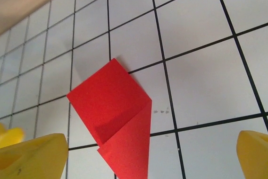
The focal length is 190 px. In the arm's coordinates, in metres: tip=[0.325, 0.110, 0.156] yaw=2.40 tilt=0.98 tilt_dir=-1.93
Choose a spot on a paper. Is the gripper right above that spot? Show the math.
Paper: at (114, 105)
Where the gripper would land: (213, 148)
Gap right in the picture ~ -0.130 m
Gap up in the picture ~ 0.064 m
Picture right, in the arm's axes = (cos(yaw), sin(yaw)) = (cos(2.40), sin(2.40)) = (-0.737, 0.675)
Picture up, in the arm's axes = (-sin(yaw), cos(yaw)) = (-0.675, -0.737)
Move = gap right * picture right + gap up * picture up = -0.130 * (-0.737, 0.675) + 0.064 * (-0.675, -0.737) = (0.053, -0.135) m
Goal = tip + move = (0.325, 0.110) + (0.053, -0.135) = (0.378, -0.025) m
Distance to move = sqrt(0.053**2 + (-0.135)**2) = 0.145 m
Lined up (within 0.02 m)? 0.145 >= 0.02, so no
